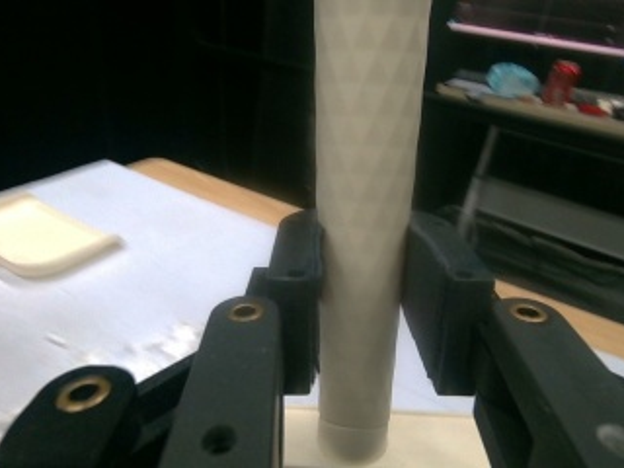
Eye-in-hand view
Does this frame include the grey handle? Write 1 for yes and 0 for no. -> 1
